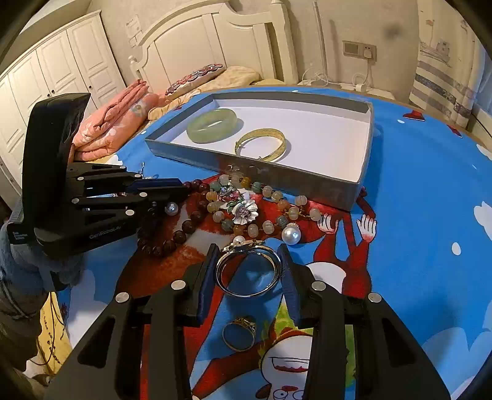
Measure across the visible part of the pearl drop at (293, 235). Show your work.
Physical span ~ 1.4 cm
Endpoints: (285, 227), (299, 241)
Apparent span = sqrt((299 - 285)**2 + (241 - 227)**2) = 20 px
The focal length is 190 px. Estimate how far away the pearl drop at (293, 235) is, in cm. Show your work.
Depth = focal length * physical span / apparent span = 190 * 1.4 / 20 = 13.3 cm
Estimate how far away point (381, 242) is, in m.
0.114
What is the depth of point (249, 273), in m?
0.125
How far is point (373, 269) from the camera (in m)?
0.103
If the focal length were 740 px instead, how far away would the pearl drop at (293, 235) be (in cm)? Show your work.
Depth = focal length * physical span / apparent span = 740 * 1.4 / 20 = 51.8 cm
